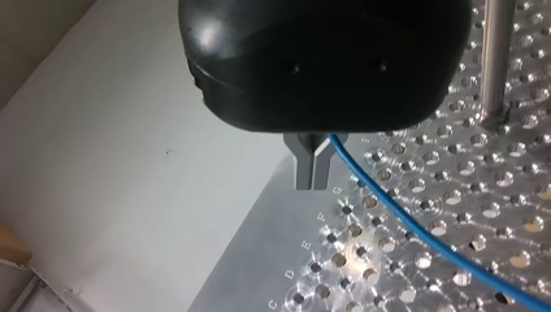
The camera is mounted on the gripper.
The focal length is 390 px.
Question: whether pixel (72, 291) is farther from the viewer than the post seen at (498, 59)
Answer: Yes.

Question: whether pixel (35, 63) is farther from the viewer than pixel (264, 233)
Answer: Yes.

Question: whether pixel (142, 135) is farther from the viewer than pixel (259, 280)
Answer: Yes.

